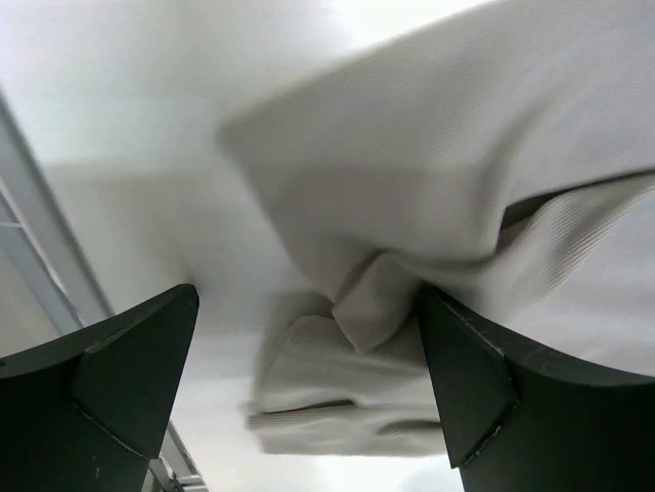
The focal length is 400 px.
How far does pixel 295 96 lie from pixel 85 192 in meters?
0.073

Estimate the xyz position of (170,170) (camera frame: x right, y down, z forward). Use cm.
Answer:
(-4.6, -2.4, 12.3)

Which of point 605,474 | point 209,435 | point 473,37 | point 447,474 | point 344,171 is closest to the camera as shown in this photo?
point 605,474

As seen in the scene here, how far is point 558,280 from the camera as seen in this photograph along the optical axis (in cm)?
13.3

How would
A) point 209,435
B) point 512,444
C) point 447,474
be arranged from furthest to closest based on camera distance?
point 447,474 → point 209,435 → point 512,444

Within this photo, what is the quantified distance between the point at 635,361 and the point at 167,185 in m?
0.209

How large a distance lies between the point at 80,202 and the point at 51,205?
16mm

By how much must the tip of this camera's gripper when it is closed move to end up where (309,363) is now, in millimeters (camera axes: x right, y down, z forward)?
(1, 31, 18)

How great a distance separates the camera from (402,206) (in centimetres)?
12.8

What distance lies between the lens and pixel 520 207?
13.1 centimetres

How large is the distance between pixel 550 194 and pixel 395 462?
0.662ft

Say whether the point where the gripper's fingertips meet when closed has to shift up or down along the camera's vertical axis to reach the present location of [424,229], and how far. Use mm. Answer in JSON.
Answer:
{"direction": "up", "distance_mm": 23}

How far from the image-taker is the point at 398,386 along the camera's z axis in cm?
16.9

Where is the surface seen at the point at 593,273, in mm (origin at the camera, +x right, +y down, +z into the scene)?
(98, 8, 142)

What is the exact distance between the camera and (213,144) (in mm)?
118

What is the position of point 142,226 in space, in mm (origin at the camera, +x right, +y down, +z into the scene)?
(-60, -8, 135)

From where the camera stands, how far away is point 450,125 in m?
0.114

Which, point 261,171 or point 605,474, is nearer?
point 605,474

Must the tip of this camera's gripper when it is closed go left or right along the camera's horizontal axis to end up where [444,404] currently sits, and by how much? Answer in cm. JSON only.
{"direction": "right", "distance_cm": 4.2}

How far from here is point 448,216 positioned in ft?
0.419

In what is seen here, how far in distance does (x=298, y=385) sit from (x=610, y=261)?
130 mm

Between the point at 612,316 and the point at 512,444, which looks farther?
the point at 612,316

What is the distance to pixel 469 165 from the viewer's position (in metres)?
0.120

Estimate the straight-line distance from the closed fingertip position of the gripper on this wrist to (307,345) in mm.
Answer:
26

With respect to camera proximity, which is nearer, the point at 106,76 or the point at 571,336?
the point at 106,76

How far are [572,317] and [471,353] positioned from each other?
8.6 cm

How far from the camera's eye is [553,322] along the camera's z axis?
15.6cm
